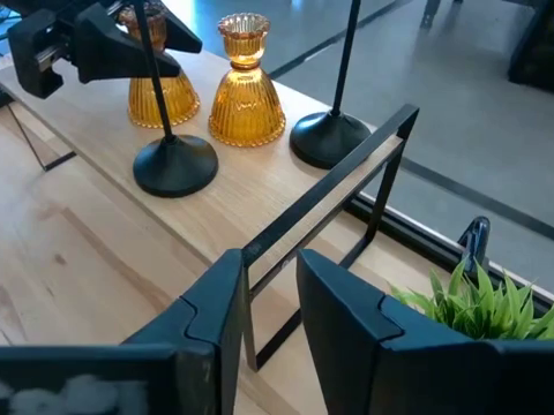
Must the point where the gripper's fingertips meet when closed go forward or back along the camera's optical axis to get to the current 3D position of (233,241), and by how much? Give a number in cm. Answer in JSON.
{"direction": "forward", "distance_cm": 14.9}

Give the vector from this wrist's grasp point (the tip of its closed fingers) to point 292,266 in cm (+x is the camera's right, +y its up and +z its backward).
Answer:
(1.6, -4.8, -31.0)

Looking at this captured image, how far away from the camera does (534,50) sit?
2103 millimetres

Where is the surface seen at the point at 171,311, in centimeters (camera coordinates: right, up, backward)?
(-1.9, -1.9, -6.7)

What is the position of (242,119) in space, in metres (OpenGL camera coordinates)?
(-0.029, 0.074, -0.313)

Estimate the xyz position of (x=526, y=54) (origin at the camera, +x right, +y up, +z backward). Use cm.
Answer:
(133.8, 82.4, -213.5)

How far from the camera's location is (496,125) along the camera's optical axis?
1999mm

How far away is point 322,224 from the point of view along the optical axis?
27.8cm

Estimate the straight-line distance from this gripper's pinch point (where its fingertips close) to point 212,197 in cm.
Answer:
18.3

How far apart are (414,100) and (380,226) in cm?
192.1

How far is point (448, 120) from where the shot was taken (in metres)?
2.025

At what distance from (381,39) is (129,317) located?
108.41 inches

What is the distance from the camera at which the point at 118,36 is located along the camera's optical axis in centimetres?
27.4

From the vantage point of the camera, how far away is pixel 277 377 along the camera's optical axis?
0.339 meters

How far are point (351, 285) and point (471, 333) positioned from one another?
0.636 feet

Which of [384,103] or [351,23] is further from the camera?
[384,103]

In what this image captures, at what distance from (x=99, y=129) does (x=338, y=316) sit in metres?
0.324

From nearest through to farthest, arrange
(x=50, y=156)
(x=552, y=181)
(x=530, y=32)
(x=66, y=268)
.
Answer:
1. (x=66, y=268)
2. (x=50, y=156)
3. (x=552, y=181)
4. (x=530, y=32)

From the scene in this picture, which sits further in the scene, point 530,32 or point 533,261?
point 530,32

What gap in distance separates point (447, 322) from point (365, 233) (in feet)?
0.646

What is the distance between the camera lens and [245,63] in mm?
295

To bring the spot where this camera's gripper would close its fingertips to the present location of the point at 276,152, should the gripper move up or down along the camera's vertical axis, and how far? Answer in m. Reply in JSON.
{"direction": "up", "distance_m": 0.064}

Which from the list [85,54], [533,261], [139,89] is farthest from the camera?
[533,261]

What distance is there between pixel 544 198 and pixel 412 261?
5.124 feet

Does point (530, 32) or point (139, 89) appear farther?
point (530, 32)

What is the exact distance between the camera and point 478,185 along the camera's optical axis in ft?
5.593

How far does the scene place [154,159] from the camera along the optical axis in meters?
0.288
